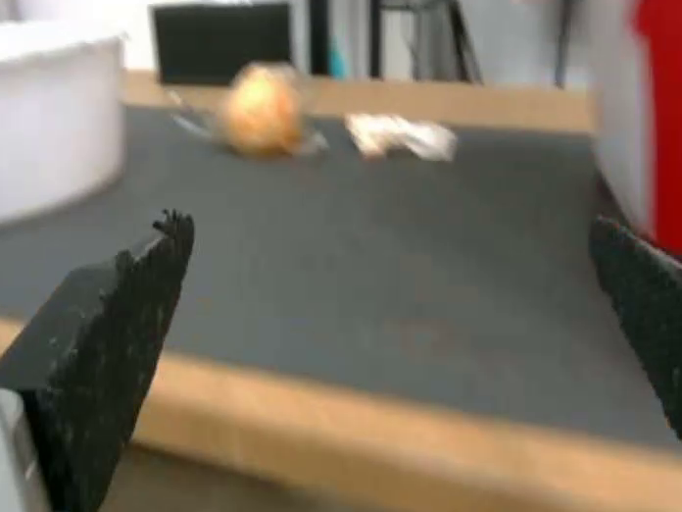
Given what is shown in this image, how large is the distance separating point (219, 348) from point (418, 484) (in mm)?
113

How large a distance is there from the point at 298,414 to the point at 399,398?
4.7cm

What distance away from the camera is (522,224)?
0.350m

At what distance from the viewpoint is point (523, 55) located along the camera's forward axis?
2.839 metres

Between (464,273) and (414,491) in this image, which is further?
(464,273)

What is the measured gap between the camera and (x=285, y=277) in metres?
0.302

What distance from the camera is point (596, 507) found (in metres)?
0.189

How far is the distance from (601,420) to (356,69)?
1402 millimetres

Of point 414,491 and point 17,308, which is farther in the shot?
point 17,308

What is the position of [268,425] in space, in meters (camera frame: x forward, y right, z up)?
(0.223, -0.033, -0.058)

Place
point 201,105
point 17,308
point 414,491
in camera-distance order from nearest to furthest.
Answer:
point 414,491 < point 17,308 < point 201,105

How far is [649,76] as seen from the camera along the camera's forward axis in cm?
21.5

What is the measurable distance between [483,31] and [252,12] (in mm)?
2473

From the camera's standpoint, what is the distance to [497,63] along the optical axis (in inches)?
114.26

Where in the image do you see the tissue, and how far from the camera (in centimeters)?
(401, 135), 47.2 centimeters

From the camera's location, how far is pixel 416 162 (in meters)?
0.460

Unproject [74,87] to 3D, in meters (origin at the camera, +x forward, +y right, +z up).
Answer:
(0.354, -0.196, 0.094)

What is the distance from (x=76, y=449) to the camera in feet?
0.256
